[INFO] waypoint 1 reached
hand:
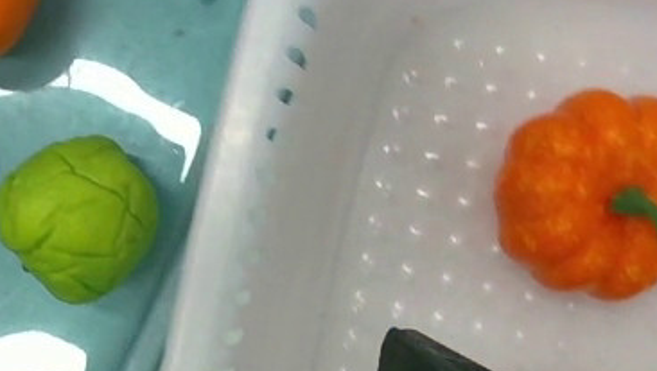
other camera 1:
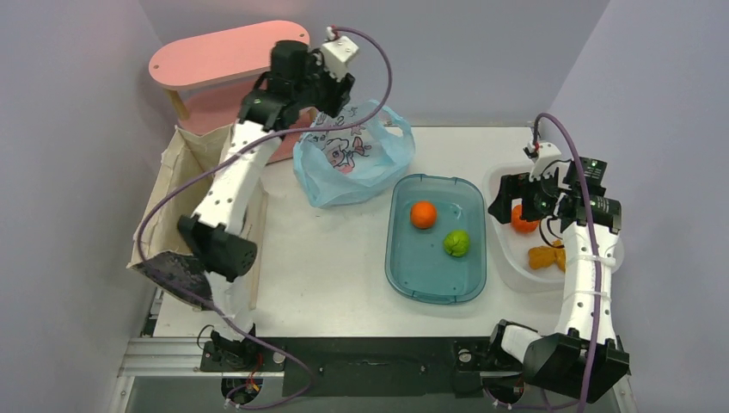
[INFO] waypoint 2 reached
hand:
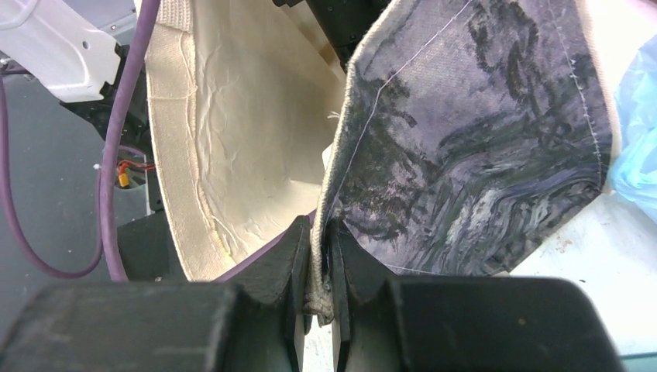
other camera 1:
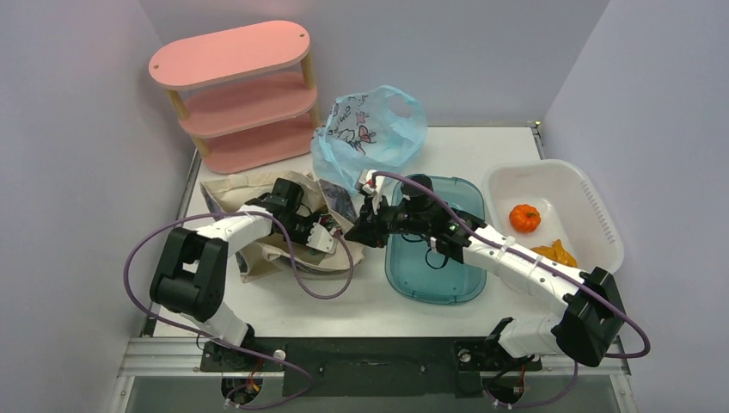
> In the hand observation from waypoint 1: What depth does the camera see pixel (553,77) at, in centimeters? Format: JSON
{"result_cm": 37.6}
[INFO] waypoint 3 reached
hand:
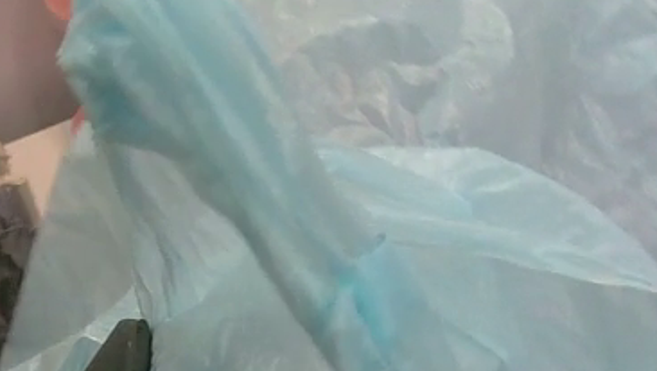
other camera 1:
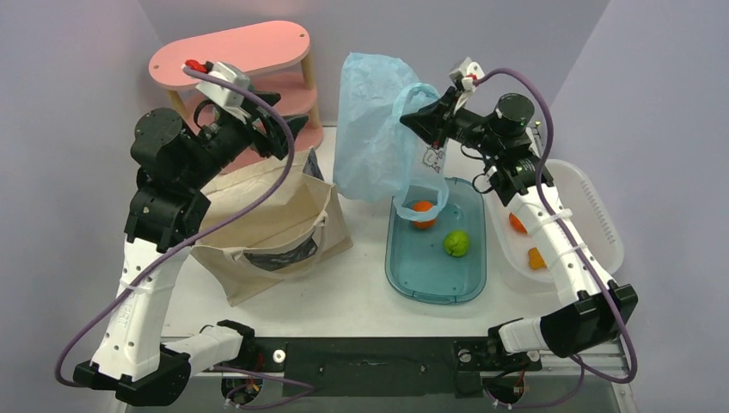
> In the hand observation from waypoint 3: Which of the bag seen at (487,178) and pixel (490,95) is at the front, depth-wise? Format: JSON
{"result": "bag seen at (487,178)"}
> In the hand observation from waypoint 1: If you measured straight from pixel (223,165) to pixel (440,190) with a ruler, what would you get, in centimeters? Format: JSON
{"result_cm": 17.0}
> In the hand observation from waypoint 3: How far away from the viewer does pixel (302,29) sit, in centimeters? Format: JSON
{"result_cm": 19.8}
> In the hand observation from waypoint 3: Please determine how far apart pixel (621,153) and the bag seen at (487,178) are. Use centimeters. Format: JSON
{"result_cm": 5.3}
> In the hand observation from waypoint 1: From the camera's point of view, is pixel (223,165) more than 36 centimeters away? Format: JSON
{"result": false}
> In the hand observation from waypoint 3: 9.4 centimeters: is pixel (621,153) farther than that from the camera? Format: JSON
{"result": true}
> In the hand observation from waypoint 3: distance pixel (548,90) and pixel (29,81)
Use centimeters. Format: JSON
{"result_cm": 74.8}
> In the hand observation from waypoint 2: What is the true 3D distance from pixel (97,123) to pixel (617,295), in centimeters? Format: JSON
{"result_cm": 52.0}
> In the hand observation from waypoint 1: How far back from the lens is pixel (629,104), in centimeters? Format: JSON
{"result_cm": 33.0}
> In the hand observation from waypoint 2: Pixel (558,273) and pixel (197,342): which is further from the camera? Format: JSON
{"result": "pixel (558,273)"}
